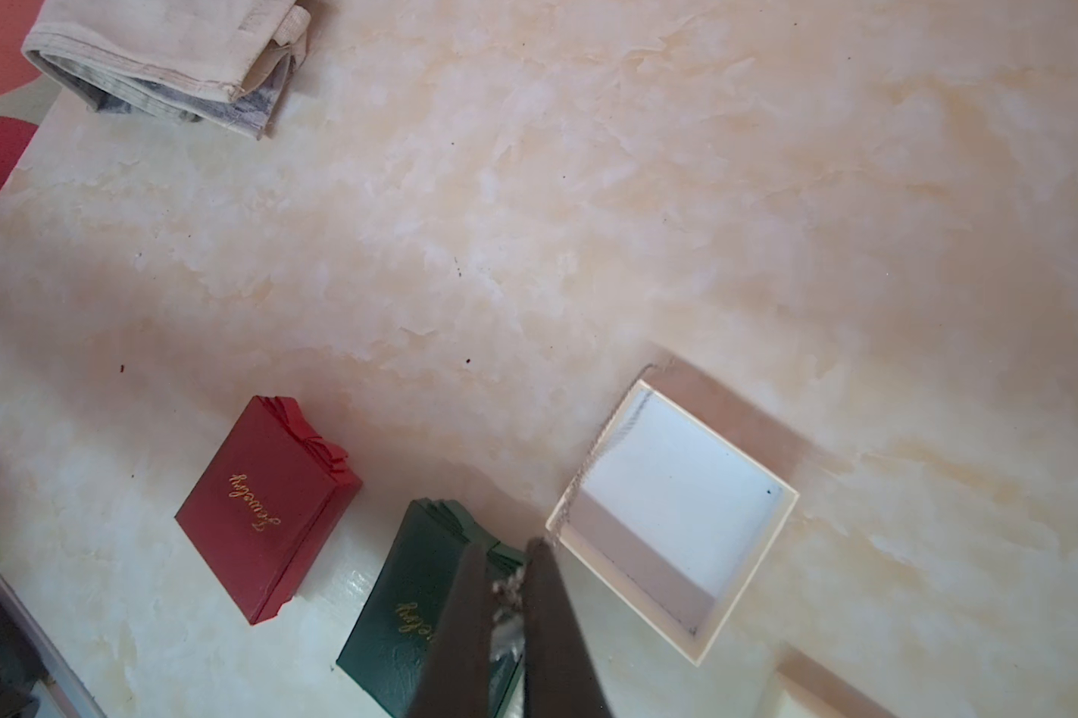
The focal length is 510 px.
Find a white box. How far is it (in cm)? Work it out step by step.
Pixel: (673, 513)
Opposite edges: (614, 591), (729, 441)
Size in the image = √((729 − 614)² + (591 − 441)²) = 189 px
True size ≈ 9.3 cm
Depth = focal length × true size ÷ size in the image = 510 × 9.3 ÷ 189 = 25.1 cm
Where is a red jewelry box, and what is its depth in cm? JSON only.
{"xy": [258, 516], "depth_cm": 29.5}
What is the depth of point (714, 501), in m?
0.262
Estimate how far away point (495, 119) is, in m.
0.364
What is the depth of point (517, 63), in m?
0.371
